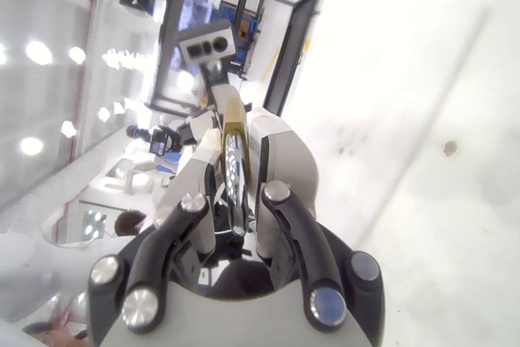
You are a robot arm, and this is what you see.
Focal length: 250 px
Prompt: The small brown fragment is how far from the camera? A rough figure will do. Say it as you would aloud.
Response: Eight inches

